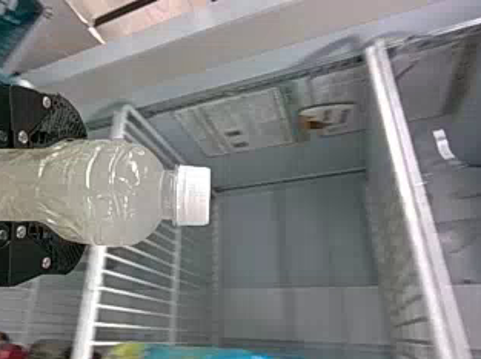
[request] what length is the white cap located at (192, 175)
(A) 2.9 cm (B) 4.3 cm
[reply] (A)
[request] Find the depth of the white cap located at (192, 175).
(A) 8.3 cm (B) 16.4 cm
[reply] (B)
[request] For a two-finger grasp, how wide is the white cap located at (192, 175)? [centimetres]
[reply] 1.6 cm
